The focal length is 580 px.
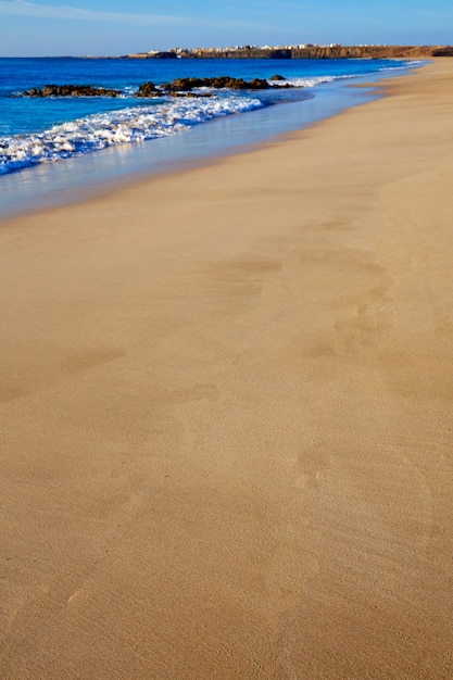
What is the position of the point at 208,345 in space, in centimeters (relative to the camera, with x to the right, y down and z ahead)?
(-11, 3, 337)

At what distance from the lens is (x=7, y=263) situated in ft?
16.1

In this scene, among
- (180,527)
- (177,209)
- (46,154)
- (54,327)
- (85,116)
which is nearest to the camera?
(180,527)

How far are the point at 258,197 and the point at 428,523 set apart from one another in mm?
5310

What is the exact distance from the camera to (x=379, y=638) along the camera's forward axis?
5.57ft

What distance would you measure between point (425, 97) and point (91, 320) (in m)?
21.8

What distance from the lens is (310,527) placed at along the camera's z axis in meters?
2.09

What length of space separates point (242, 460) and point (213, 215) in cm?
406

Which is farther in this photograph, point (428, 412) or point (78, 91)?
point (78, 91)

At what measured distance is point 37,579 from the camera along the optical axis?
1925 millimetres

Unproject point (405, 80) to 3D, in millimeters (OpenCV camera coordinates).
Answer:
(11017, -15924, 35656)

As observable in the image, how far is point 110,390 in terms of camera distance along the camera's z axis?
2.99 metres

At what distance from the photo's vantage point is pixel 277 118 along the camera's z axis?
17859 millimetres

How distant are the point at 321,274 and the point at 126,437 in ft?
7.42

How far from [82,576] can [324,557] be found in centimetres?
82

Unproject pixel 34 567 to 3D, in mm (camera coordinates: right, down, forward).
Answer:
(-653, 773, 1970)

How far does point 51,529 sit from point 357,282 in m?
2.77

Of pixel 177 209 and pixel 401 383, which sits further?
pixel 177 209

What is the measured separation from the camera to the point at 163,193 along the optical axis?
7438 mm

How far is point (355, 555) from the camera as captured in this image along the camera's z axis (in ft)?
6.46

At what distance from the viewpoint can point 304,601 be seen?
182cm

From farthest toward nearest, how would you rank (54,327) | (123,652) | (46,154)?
1. (46,154)
2. (54,327)
3. (123,652)

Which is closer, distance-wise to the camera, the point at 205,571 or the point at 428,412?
the point at 205,571
